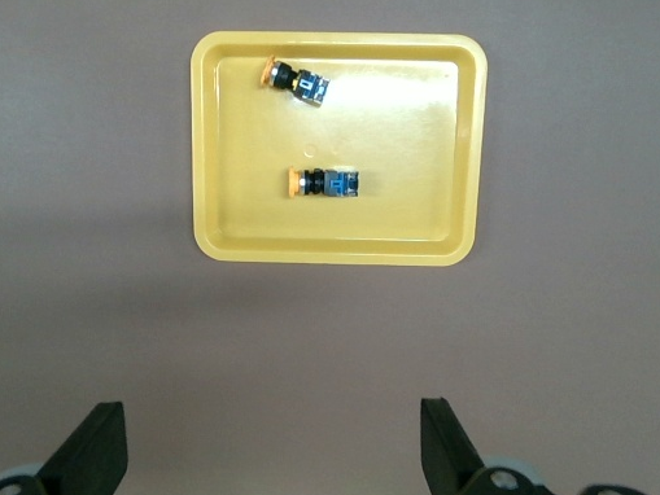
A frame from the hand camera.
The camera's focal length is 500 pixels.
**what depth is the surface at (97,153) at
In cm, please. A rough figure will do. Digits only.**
60

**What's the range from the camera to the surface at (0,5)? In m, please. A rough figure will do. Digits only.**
0.56

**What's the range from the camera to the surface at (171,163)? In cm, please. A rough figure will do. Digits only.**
60

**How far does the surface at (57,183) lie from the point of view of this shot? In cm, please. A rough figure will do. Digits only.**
60

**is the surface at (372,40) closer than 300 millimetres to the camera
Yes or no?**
no

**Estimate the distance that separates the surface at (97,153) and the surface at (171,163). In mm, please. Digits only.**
93

